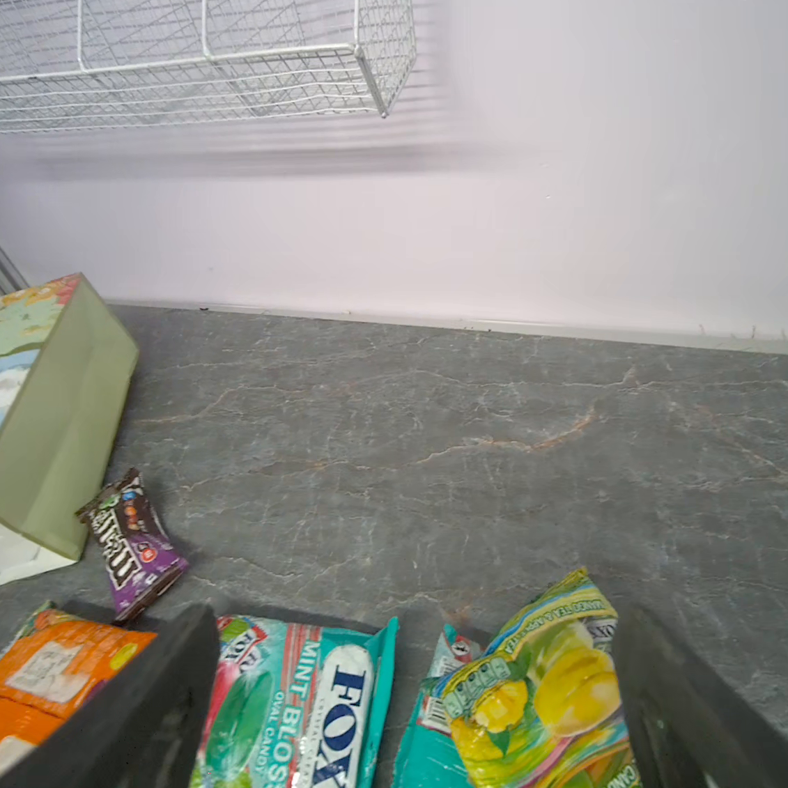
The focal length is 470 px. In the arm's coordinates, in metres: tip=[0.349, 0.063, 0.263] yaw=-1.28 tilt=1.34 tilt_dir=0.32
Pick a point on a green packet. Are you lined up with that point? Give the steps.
Green packet: at (534, 708)
Where the gripper would land if lowered straight down: below the picture
Offset right in the picture: about 0.037 m
Offset up in the picture: about 0.040 m
Picture right, in the arm's axes = (cos(yaw), sin(yaw)) = (cos(-1.28), sin(-1.28)) = (0.287, -0.958)
Picture up, in the arm's axes = (-sin(yaw), cos(yaw)) = (0.958, 0.287)
Move = offset right * picture right + offset up * picture up = 0.037 * (0.287, -0.958) + 0.040 * (0.958, 0.287) = (0.049, -0.024) m
New position = tip + move = (0.349, 0.063) + (0.049, -0.024) = (0.398, 0.039) m
Length of the move = sqrt(0.049^2 + (-0.024)^2) = 0.055 m
Lined up (within 0.02 m)? 0.055 >= 0.02, so no
